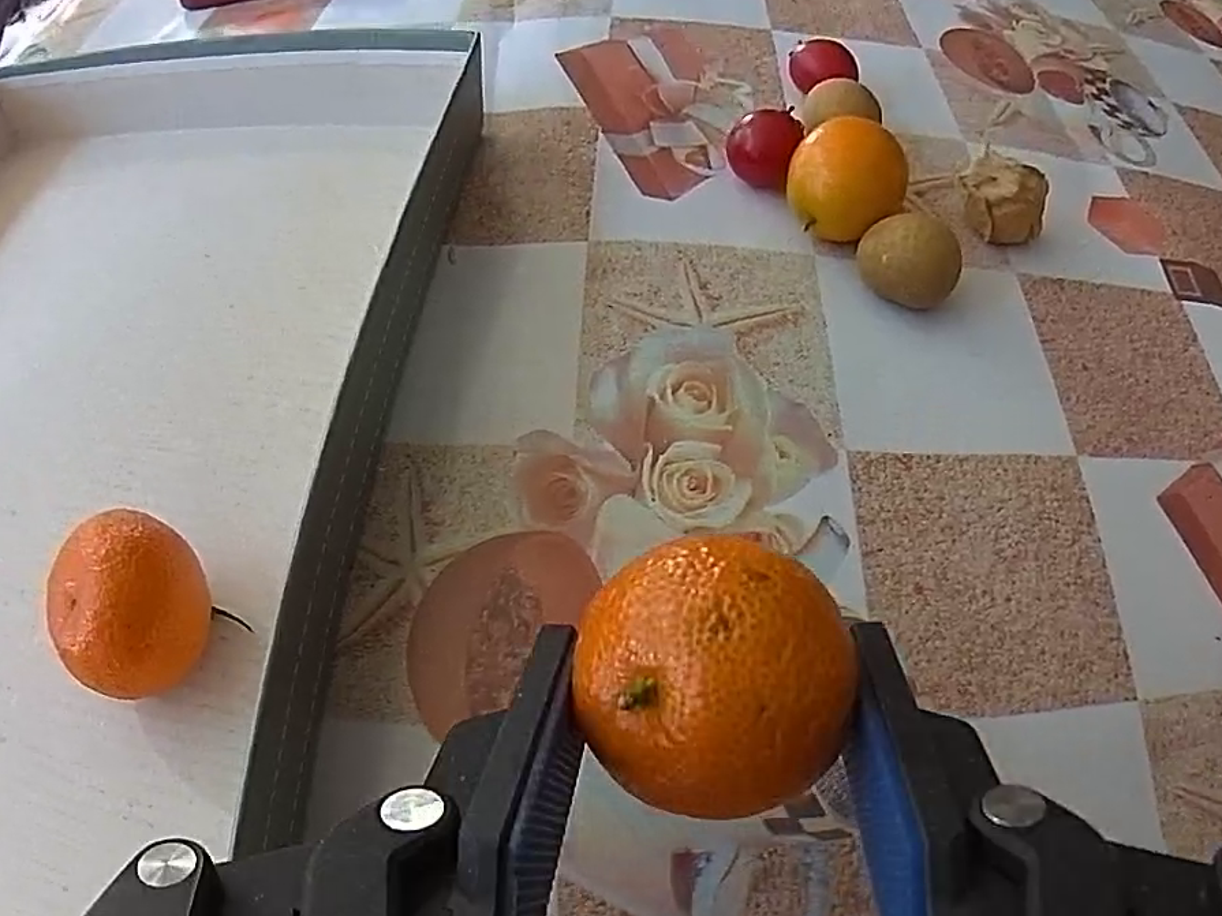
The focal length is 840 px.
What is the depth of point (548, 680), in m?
0.101
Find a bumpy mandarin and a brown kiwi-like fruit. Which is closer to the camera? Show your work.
Bumpy mandarin: pixel (713, 676), depth ~ 9.5 cm
Brown kiwi-like fruit: pixel (908, 260), depth ~ 20.9 cm
Compare the depths: 9.5 < 20.9
Closer to the camera: bumpy mandarin
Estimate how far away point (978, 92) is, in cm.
29.7
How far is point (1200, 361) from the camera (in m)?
0.230
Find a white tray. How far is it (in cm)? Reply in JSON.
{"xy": [34, 355], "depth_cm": 18.1}
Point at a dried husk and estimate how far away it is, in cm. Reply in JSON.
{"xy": [1006, 198], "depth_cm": 22.8}
